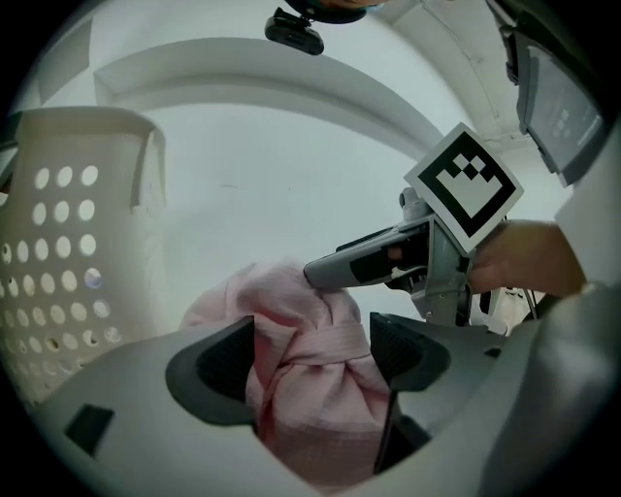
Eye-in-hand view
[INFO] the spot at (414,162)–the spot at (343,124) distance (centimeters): 48.4
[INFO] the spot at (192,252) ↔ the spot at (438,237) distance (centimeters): 47.7
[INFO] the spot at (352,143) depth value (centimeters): 48.9
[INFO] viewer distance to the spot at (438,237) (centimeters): 8.0
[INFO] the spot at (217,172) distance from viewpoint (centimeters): 33.6
